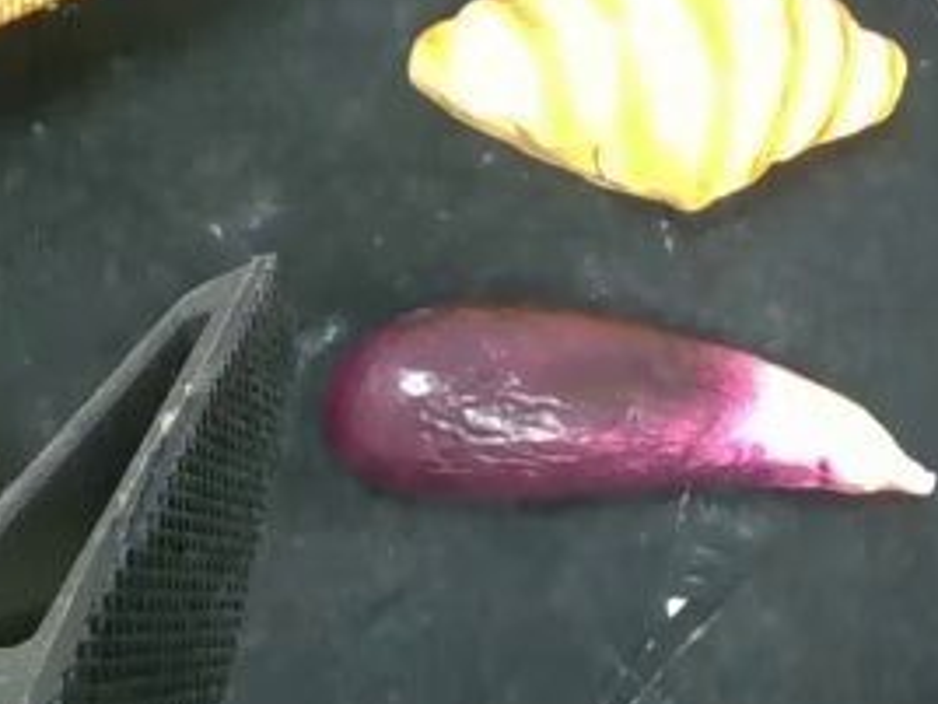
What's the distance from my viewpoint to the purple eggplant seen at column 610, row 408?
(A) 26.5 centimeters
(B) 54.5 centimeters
(A)
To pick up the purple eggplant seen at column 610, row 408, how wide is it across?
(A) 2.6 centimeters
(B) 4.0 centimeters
(B)
